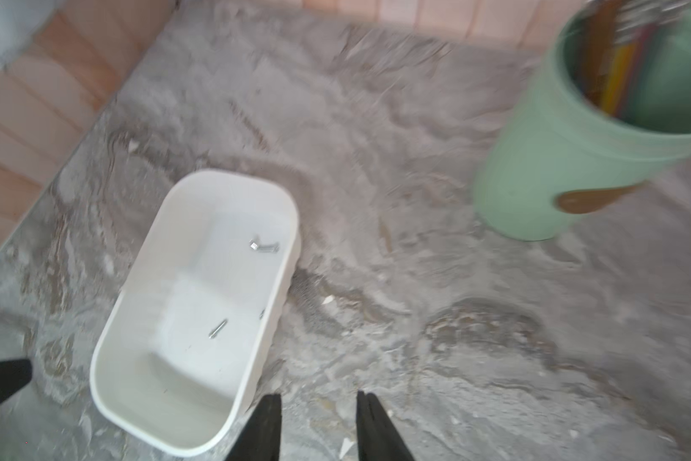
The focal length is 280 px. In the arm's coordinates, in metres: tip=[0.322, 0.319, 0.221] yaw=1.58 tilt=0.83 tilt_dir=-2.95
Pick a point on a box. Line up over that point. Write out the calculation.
Box: pixel (194, 448)
Spot straight below the gripper: (362, 374)
Offset right in the image ≈ -0.136 m
Offset up in the image ≈ -0.052 m
Image right, in the arm's axes = (cos(yaw), sin(yaw)) = (cos(1.58), sin(1.58)) = (-0.009, 1.000)
Image up, in the arm's axes = (-sin(yaw), cos(yaw)) = (-1.000, -0.009)
Move = offset right × image right + offset up × image up = -0.136 × (-0.009, 1.000) + (-0.052) × (-1.000, -0.009) = (0.053, -0.136) m
New position = tip + move = (0.322, 0.319) + (0.053, -0.136) = (0.375, 0.183) m
Length of the move = √(0.053² + (-0.136)²) = 0.146 m
Lined up before moving (within 0.02 m)? 0.146 ≥ 0.02, so no
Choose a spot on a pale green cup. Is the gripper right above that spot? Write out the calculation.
Pale green cup: pixel (590, 148)
Spot straight below the gripper: (362, 374)
Offset right in the image ≈ 0.165 m
Offset up in the image ≈ 0.138 m
Image right, in the arm's axes = (cos(yaw), sin(yaw)) = (cos(1.58), sin(1.58)) = (-0.009, 1.000)
Image up, in the arm's axes = (-sin(yaw), cos(yaw)) = (-1.000, -0.009)
Move = offset right × image right + offset up × image up = 0.165 × (-0.009, 1.000) + 0.138 × (-1.000, -0.009) = (-0.139, 0.164) m
New position = tip + move = (0.322, 0.319) + (-0.139, 0.164) = (0.183, 0.483) m
Length of the move = √((-0.139)² + 0.164²) = 0.215 m
Lined up (within 0.02 m)? 0.215 ≥ 0.02, so no
